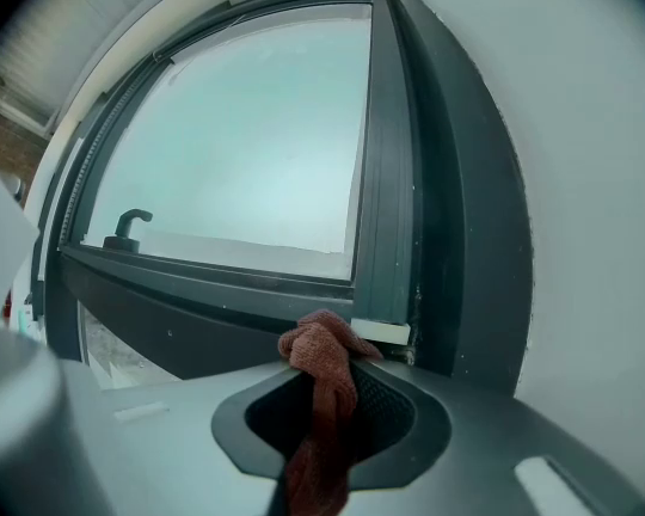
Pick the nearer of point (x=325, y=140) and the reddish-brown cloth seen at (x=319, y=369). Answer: the reddish-brown cloth seen at (x=319, y=369)
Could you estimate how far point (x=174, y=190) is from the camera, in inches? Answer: 9.6 in
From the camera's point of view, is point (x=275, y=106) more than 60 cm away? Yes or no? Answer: no
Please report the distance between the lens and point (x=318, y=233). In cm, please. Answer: 19.6 cm
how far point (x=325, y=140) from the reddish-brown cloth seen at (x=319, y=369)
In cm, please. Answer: 25.0 cm
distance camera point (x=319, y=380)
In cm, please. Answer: 8.4 cm
